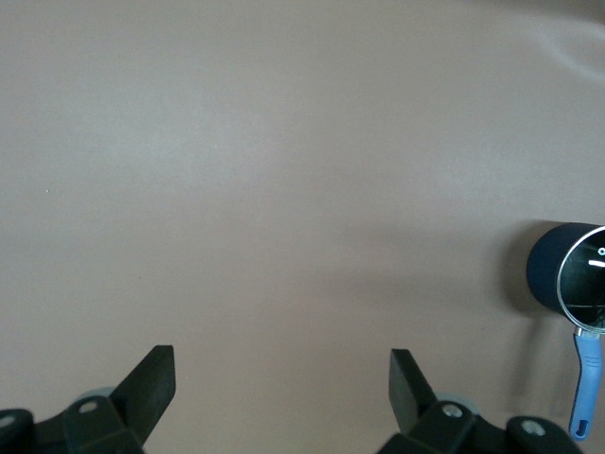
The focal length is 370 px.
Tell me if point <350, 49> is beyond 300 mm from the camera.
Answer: yep
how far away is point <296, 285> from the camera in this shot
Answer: ~633 mm
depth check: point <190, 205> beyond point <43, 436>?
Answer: yep
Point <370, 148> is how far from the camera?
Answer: ~606 mm
